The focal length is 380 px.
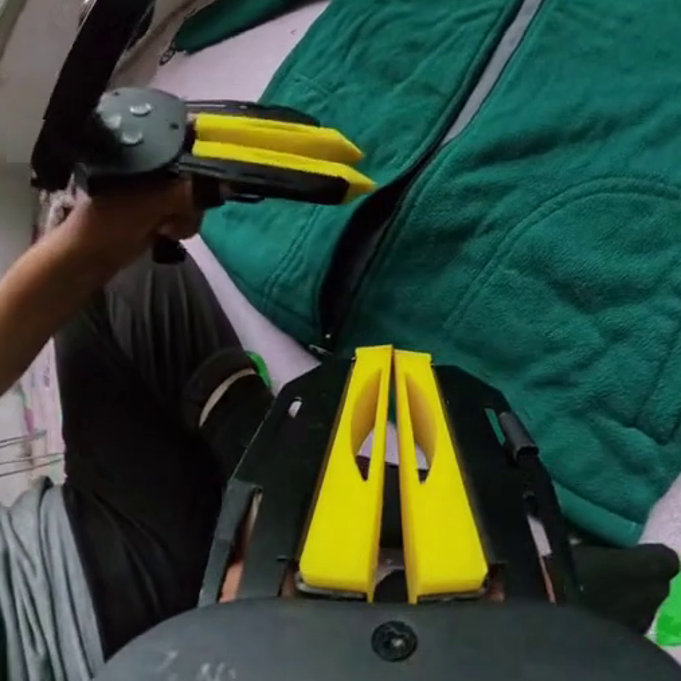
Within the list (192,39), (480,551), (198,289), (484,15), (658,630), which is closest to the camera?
(480,551)

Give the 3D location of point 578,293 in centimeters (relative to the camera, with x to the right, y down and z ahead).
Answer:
(16.1, -3.3, 22.4)

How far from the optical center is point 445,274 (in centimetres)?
27.9

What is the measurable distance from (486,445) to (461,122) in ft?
1.01

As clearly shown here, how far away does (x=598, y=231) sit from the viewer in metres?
0.22

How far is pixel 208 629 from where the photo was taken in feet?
0.15

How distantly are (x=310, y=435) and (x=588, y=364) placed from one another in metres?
0.22

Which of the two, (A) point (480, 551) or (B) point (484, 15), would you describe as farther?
(B) point (484, 15)

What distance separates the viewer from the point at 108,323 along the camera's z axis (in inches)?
15.16

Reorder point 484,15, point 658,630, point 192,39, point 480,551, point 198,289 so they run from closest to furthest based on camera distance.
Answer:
1. point 480,551
2. point 658,630
3. point 484,15
4. point 198,289
5. point 192,39

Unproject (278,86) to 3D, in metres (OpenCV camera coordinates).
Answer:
(-0.088, -0.325, 0.426)

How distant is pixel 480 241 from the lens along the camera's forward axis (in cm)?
26.5

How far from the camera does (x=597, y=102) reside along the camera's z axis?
21.7cm

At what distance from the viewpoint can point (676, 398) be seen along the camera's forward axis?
7.01 inches

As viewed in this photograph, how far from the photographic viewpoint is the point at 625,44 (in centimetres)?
19.9

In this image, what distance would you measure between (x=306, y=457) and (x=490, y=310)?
0.719ft

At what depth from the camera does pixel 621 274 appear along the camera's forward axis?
0.677 ft

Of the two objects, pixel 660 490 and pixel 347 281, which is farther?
pixel 347 281

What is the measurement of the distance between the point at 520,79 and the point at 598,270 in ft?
0.59

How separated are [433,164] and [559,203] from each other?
0.337 feet

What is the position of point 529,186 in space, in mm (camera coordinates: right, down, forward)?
(139, -117, 247)

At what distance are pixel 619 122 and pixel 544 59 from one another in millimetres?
91

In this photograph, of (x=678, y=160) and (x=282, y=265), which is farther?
(x=282, y=265)
